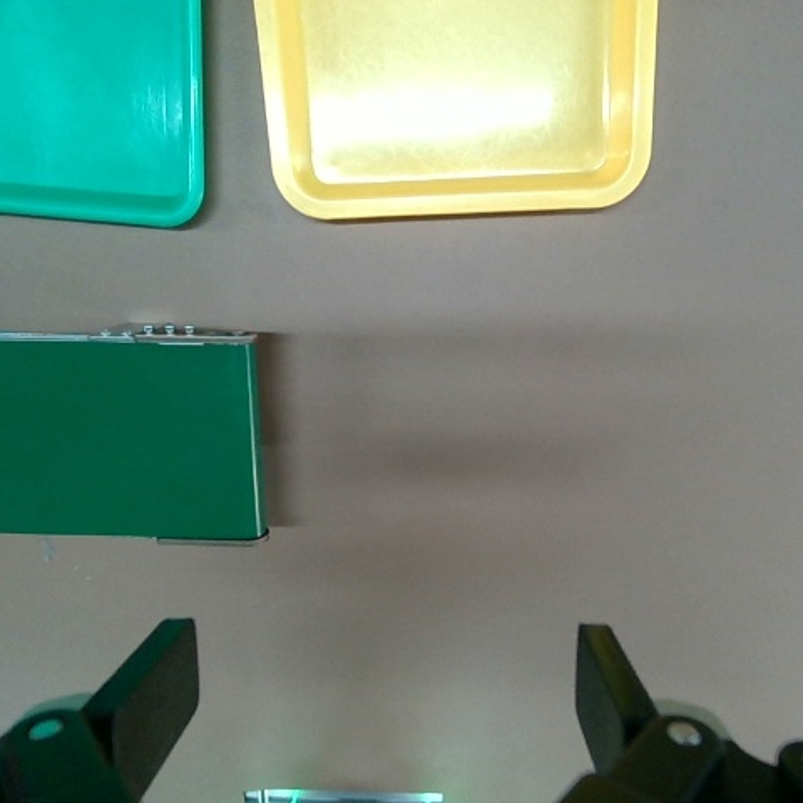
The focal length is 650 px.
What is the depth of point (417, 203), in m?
0.46
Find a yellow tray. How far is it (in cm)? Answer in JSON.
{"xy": [410, 107], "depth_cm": 46.4}
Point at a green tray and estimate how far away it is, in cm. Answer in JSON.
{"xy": [42, 107], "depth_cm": 46.7}
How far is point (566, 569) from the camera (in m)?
0.57
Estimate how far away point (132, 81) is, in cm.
46.1
